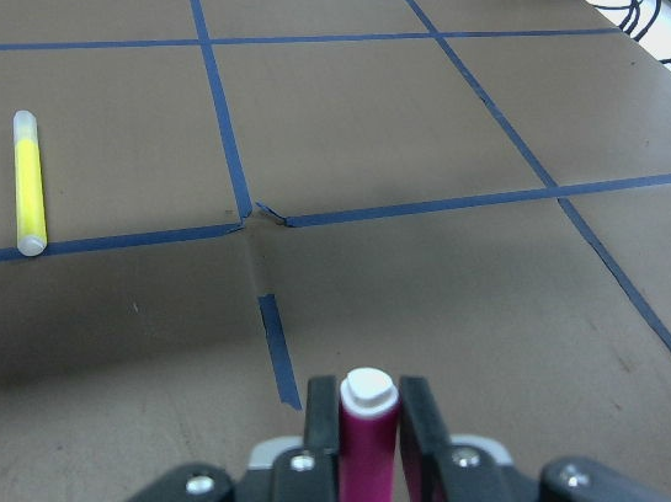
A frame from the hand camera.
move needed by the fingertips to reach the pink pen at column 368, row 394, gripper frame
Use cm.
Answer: 0.2 cm to the left / 1.6 cm up / 2.1 cm back
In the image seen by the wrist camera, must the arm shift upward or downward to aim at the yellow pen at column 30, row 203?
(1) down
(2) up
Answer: 2
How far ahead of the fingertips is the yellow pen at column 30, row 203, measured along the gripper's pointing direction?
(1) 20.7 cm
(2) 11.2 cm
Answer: 1
